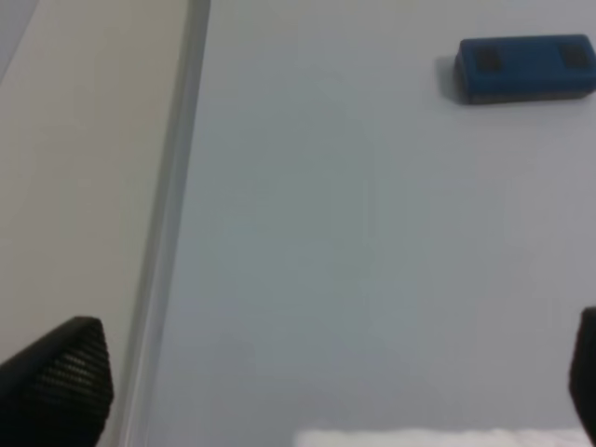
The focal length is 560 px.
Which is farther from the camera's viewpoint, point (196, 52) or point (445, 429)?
point (196, 52)

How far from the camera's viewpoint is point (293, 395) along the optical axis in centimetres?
36.2

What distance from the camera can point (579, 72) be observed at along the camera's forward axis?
459 mm

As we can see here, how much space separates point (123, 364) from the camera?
1.254 feet

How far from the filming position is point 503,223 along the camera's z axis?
0.416 metres

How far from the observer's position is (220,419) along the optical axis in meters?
0.358

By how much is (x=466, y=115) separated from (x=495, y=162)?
1.96 inches

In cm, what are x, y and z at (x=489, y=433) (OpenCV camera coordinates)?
(11.5, 12.8, 34.3)

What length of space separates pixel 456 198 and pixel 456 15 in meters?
0.195

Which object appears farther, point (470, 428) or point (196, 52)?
point (196, 52)

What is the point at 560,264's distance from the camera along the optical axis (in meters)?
0.398

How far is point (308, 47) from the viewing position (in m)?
0.514

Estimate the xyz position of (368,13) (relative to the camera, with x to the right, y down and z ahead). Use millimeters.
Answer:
(66, -192, 530)

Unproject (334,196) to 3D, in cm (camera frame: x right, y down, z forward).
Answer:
(2.9, -1.9, 43.5)

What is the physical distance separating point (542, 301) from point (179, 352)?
0.809 ft

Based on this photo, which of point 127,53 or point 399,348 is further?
point 127,53

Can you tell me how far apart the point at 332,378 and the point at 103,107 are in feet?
1.019

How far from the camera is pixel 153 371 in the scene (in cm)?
37.9

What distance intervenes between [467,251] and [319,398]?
147mm

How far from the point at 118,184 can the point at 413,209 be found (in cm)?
23.4

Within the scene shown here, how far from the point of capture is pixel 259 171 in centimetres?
44.9
